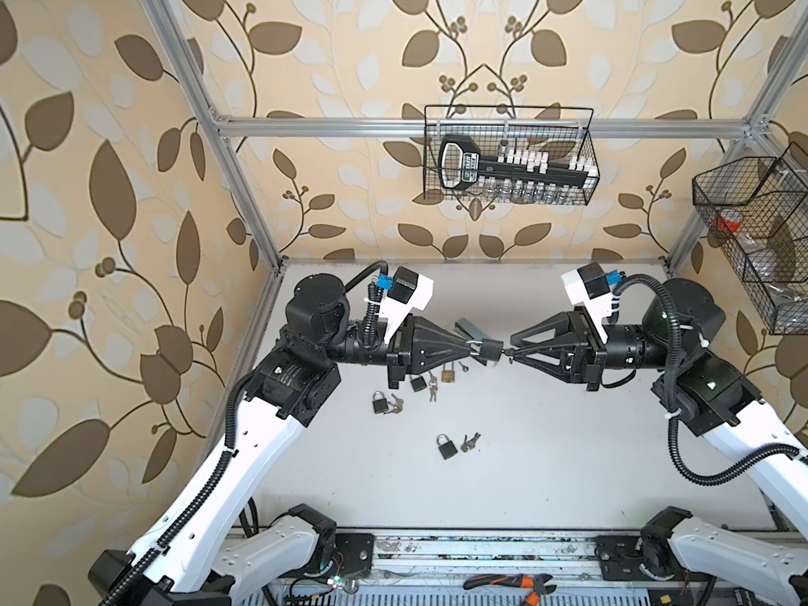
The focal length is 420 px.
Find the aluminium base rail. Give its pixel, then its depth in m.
(546, 560), 0.761 m
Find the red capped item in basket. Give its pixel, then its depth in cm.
(728, 221), 89.8 cm
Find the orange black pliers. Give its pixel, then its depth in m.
(537, 585), 0.714 m
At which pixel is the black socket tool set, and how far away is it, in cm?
(461, 163), 85.8 cm
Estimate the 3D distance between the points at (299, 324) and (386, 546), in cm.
52.0
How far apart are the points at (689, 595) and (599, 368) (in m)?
0.540
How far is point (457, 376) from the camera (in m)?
0.998
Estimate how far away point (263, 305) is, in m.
1.200
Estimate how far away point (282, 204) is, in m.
1.124
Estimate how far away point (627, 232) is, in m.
1.184
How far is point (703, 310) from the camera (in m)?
0.448
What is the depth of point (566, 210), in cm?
113.4
